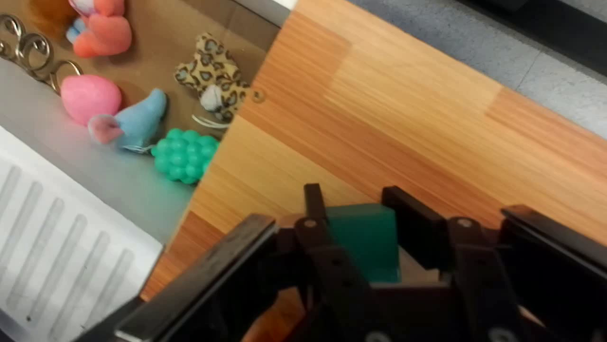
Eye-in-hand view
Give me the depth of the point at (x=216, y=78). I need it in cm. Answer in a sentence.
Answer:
The distance between the lens and the point at (x=216, y=78) is 24.9 cm.
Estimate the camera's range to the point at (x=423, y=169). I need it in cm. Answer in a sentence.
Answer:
The z-distance from the camera to the point at (x=423, y=169) is 17.0 cm.
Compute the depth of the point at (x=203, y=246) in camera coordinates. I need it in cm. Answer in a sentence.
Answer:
The point at (x=203, y=246) is at a depth of 19.8 cm.
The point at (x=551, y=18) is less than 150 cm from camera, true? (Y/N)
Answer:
Y.
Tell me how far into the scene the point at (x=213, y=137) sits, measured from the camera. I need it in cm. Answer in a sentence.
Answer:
The camera is separated from the point at (x=213, y=137) by 27.6 cm.
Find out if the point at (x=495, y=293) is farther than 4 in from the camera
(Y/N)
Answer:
N.
